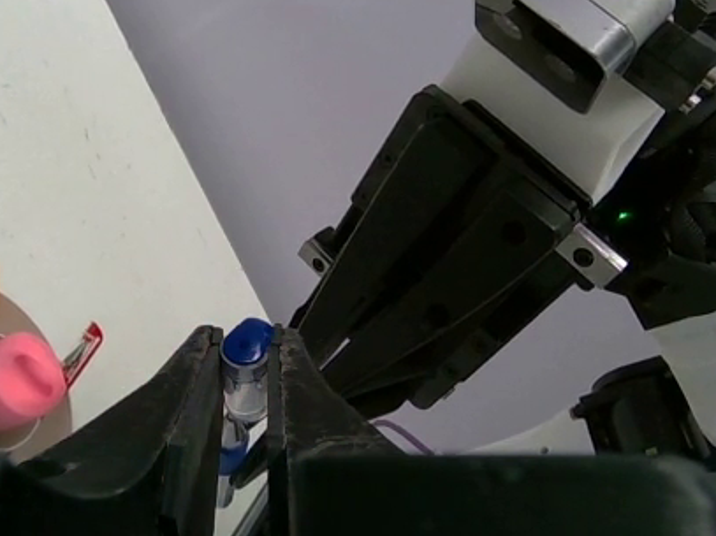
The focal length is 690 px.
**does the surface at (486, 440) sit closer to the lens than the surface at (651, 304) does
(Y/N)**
N

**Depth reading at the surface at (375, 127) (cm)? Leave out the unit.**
83.7

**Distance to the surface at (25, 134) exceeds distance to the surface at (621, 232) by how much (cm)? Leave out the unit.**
27.8

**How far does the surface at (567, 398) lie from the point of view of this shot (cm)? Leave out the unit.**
88.4

